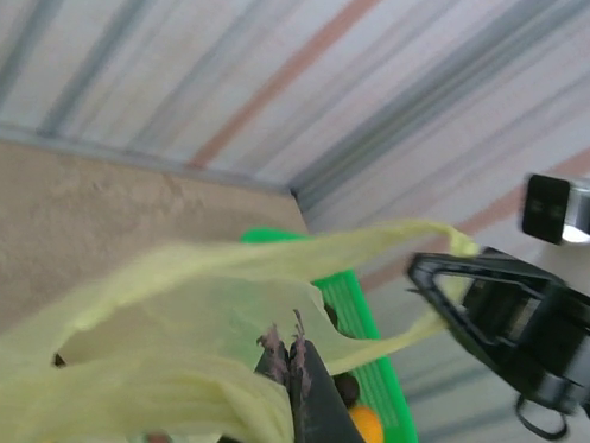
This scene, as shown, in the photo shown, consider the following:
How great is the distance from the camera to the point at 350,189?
995 mm

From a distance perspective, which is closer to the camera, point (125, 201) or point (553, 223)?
point (553, 223)

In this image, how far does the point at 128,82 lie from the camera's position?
2.012 ft

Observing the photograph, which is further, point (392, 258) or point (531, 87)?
point (392, 258)

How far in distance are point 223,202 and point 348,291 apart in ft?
0.881

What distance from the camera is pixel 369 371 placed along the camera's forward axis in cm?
75.4

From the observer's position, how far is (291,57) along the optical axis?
690 millimetres

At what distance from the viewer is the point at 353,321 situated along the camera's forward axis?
2.597ft

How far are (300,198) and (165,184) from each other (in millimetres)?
381

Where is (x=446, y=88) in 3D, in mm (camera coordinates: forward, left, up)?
(869, -286, 251)

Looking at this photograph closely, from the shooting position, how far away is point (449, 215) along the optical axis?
2.833ft

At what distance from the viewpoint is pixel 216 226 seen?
0.774 metres

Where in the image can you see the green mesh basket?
(368, 312)

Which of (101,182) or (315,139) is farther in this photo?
(315,139)

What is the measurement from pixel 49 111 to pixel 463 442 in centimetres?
84.2

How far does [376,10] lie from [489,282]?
0.514 metres

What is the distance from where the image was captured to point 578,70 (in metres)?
0.752

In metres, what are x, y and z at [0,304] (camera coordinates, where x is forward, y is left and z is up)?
(0.462, 0.300, -0.085)
